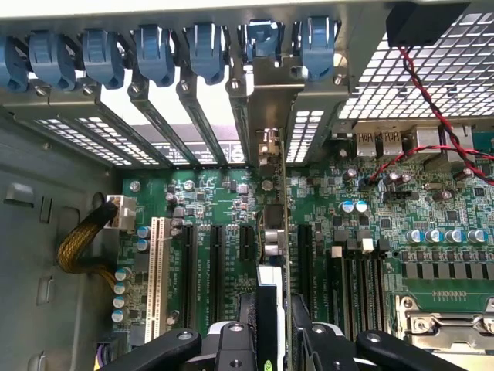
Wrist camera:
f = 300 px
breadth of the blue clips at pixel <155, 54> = 1.2 centimetres
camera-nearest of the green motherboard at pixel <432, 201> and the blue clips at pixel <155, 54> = the blue clips
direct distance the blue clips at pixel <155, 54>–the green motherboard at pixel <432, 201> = 20.5 centimetres
